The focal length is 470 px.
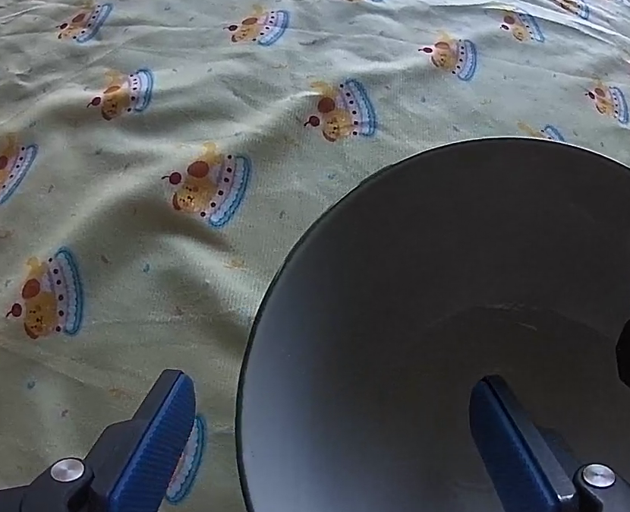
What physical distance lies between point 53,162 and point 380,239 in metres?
0.182

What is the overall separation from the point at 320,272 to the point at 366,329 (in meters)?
0.022

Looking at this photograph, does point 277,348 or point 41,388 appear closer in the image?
point 277,348

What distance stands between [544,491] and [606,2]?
43.1cm

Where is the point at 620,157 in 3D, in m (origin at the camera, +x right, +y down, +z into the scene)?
(0.187, -0.060, 0.238)

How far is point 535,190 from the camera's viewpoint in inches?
4.29

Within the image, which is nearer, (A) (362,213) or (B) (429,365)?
(A) (362,213)

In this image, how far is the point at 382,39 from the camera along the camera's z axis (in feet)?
0.831

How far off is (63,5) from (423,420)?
32.6cm

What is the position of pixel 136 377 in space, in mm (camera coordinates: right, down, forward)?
(-71, 48, 172)

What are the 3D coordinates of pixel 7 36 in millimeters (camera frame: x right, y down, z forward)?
(-210, -149, 241)

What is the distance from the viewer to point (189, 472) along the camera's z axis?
0.525 feet

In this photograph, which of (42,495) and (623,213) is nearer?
(42,495)

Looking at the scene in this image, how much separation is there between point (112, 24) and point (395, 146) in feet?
0.626

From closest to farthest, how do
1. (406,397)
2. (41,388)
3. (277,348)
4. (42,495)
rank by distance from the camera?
(42,495), (277,348), (406,397), (41,388)

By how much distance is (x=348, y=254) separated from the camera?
104mm

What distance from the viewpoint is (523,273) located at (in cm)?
12.2

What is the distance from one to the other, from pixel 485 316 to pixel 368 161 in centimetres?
11.2

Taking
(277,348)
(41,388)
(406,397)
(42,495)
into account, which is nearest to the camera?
(42,495)

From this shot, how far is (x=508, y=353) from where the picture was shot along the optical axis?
0.126 metres

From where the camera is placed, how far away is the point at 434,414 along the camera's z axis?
0.399 ft

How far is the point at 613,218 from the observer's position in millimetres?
105

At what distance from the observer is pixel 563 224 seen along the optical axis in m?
0.111
